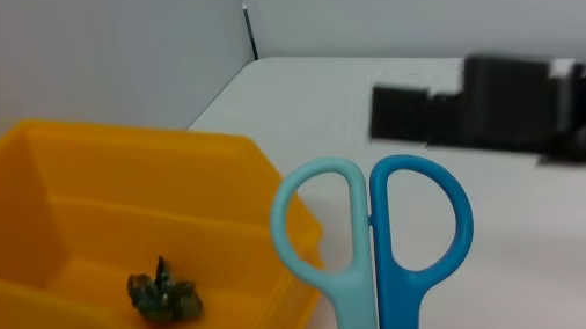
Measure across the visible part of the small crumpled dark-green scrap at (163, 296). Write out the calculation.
Real span: about 3.8 cm
Edges: (139, 313), (189, 280)
Span in the image = sqrt((189 - 139)^2 + (313 - 280)^2) = 60 px
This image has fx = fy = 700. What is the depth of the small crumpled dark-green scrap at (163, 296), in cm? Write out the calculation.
Depth = focal length * real span / span in the image = 700 * 3.8 / 60 = 44.3 cm
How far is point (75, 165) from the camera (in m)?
0.465
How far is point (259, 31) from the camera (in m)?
0.763
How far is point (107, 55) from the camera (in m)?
0.570
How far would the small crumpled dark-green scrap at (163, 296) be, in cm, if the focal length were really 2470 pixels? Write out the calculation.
Depth = focal length * real span / span in the image = 2470 * 3.8 / 60 = 156.4 cm
